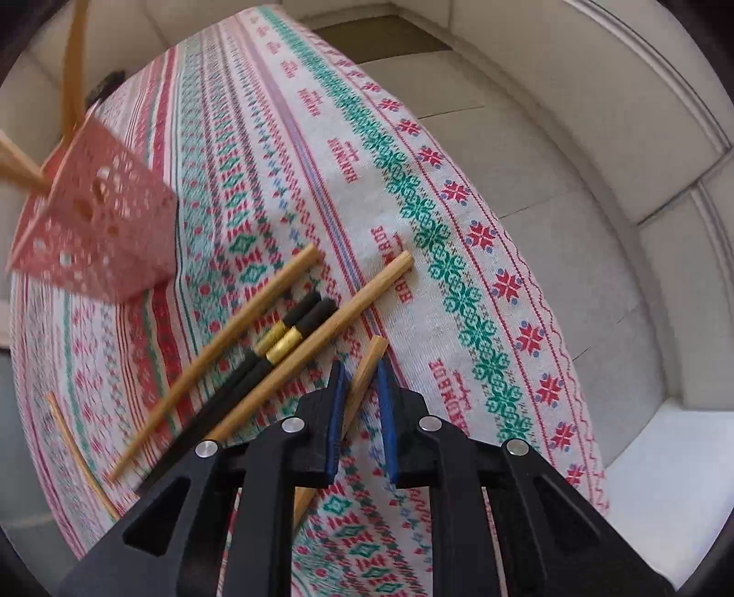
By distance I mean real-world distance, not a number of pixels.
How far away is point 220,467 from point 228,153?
0.605 feet

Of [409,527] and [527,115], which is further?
[527,115]

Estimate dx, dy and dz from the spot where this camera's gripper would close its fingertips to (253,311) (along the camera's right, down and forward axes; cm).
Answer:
(-5.3, -3.3, 0.0)

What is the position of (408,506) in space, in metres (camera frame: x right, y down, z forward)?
(0.022, 0.094, 0.106)

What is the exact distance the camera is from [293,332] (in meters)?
0.124

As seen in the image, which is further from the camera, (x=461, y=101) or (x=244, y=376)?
(x=461, y=101)

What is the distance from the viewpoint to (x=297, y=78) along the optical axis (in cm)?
17.1

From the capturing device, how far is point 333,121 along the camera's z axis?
0.153 metres

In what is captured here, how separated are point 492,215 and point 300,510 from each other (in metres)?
0.176

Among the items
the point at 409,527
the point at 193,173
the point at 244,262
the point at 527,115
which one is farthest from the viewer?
the point at 527,115

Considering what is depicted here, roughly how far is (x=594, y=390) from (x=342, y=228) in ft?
1.861

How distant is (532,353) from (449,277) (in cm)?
5.5

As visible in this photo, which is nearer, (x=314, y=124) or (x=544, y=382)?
(x=544, y=382)

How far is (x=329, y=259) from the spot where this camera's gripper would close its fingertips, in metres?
0.060

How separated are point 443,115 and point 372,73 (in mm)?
255

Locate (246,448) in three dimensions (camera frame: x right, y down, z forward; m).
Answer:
(-0.035, 0.044, 0.073)

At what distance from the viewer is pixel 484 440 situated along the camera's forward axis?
110 millimetres

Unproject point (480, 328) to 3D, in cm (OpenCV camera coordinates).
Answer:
(5.4, 1.1, 12.1)

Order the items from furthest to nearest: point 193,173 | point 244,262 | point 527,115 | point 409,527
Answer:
point 527,115, point 193,173, point 244,262, point 409,527

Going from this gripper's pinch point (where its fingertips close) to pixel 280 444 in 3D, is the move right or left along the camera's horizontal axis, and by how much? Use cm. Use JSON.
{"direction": "left", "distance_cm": 2.3}

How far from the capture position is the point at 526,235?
463 millimetres

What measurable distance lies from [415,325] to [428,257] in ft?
0.108

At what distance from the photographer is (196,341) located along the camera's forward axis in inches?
5.19

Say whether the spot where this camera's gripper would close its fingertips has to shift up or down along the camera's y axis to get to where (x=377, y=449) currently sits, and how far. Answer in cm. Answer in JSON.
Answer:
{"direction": "down", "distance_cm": 2.8}

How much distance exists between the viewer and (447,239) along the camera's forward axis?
13.0 centimetres

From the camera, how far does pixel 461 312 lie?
4.84 inches

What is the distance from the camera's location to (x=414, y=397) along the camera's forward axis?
9.5 centimetres
